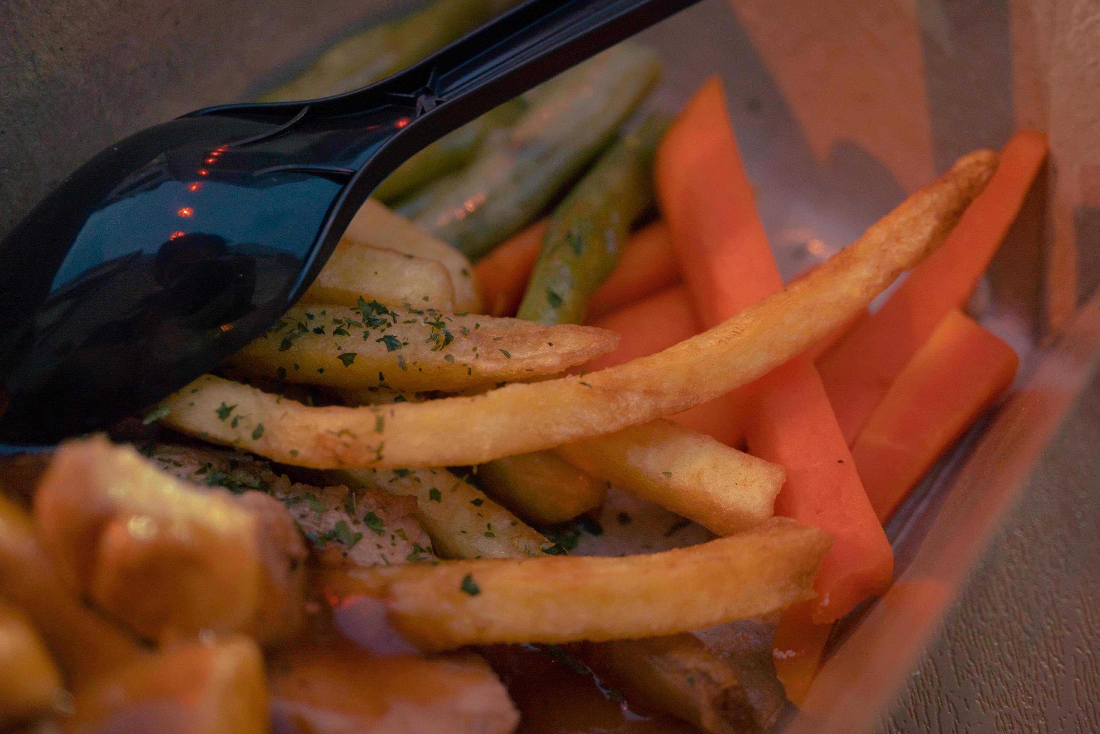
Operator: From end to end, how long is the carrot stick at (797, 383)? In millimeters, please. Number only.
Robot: 86
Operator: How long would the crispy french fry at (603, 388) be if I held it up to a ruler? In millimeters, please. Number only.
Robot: 115
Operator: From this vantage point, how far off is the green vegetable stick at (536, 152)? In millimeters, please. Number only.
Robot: 180
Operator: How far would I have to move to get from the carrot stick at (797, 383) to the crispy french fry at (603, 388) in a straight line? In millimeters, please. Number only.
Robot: 40
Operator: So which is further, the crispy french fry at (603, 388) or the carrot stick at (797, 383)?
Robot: carrot stick
